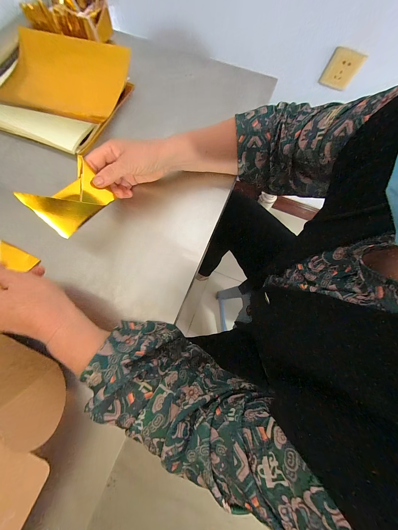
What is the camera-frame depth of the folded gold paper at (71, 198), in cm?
28.1
